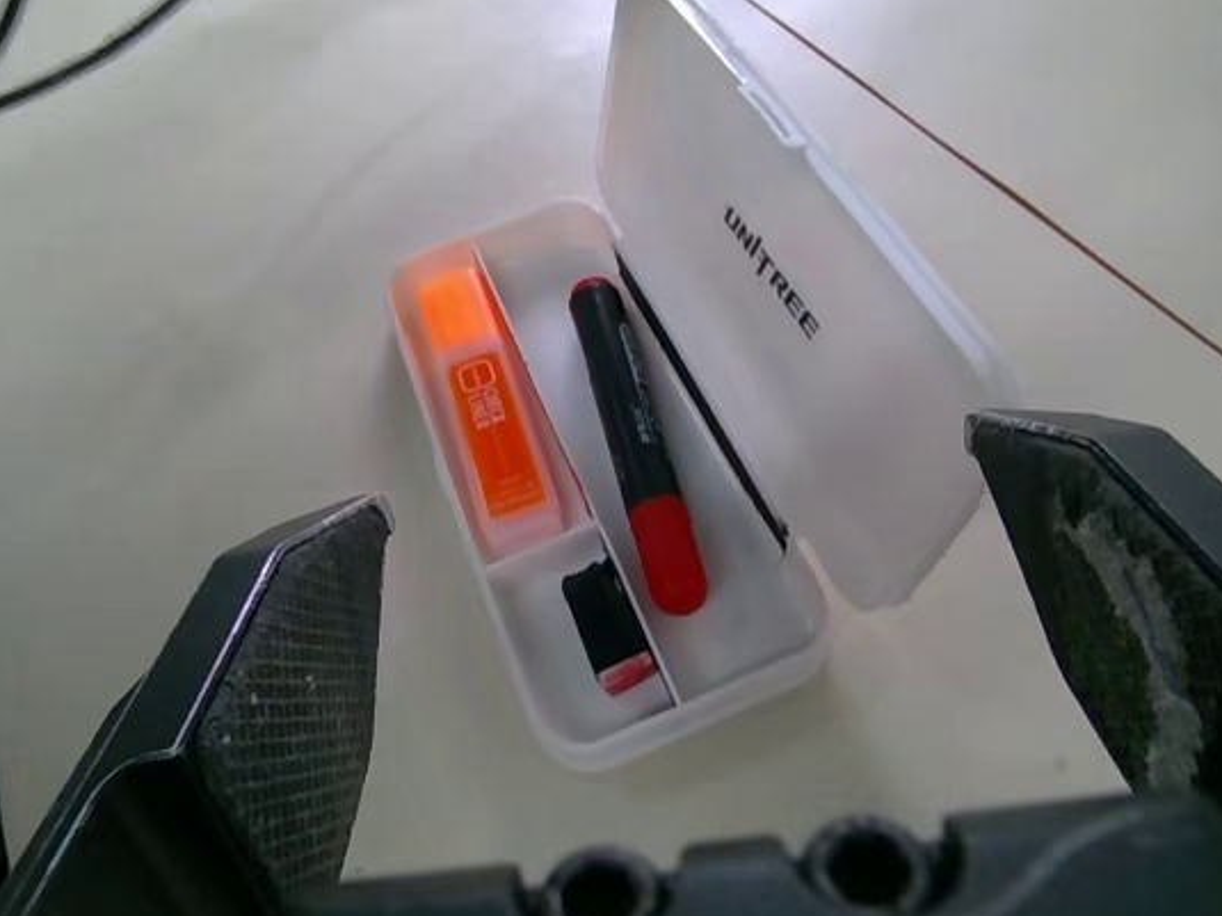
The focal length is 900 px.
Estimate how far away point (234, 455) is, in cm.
30.6
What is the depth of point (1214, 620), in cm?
6.2
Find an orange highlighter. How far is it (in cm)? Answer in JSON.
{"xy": [473, 357], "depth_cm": 30.1}
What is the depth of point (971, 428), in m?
0.104
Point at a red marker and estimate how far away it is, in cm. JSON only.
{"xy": [656, 510], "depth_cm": 26.5}
